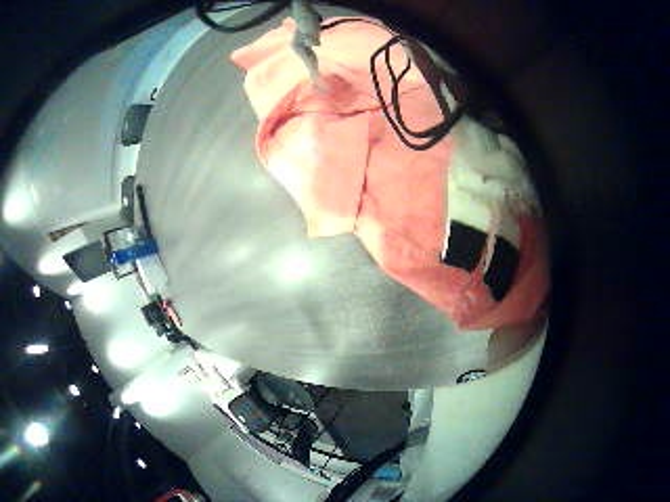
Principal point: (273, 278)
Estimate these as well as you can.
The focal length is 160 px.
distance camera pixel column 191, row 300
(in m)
About 0.579 meters
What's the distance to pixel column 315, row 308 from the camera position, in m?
About 0.238 meters
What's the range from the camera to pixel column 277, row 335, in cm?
About 32.2 centimeters
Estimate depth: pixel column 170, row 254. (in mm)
About 563 millimeters
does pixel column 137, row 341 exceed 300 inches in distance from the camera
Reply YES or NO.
NO
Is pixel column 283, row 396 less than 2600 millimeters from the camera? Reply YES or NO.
YES
